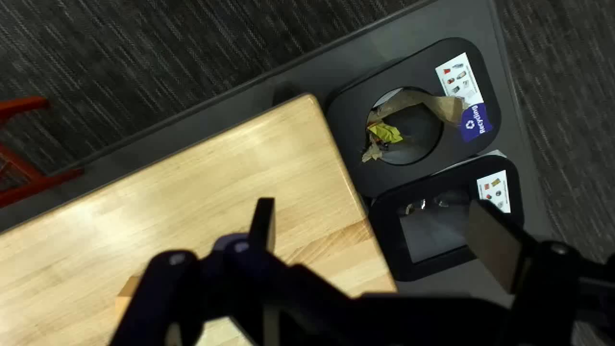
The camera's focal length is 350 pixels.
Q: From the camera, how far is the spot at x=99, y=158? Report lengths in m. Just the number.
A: 1.5
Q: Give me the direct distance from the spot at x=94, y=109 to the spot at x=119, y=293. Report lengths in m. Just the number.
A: 1.3
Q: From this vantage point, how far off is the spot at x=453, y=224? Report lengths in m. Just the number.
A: 1.1
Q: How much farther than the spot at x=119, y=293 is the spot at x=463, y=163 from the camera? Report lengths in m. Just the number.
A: 0.6
